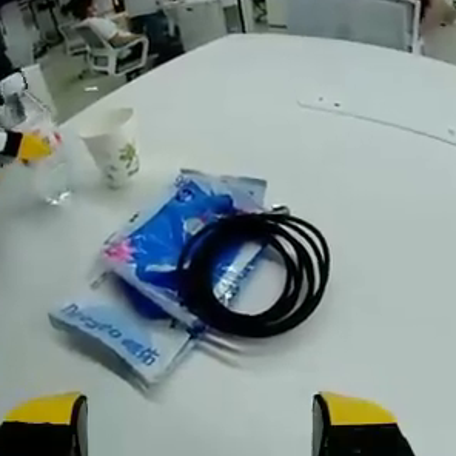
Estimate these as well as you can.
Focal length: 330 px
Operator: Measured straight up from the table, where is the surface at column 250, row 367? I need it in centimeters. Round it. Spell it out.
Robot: Zero centimetres.
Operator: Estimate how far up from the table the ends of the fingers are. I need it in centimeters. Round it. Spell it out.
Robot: Eight centimetres.
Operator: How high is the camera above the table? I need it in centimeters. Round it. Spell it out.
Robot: Twenty-one centimetres.
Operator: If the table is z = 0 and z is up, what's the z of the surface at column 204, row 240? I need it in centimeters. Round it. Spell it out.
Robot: Three centimetres.
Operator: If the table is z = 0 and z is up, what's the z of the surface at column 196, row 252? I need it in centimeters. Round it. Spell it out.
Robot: Three centimetres.
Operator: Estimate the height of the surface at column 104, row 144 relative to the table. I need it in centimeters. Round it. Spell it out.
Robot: Seven centimetres.
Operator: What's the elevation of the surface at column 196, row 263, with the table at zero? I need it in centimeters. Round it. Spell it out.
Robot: Three centimetres.
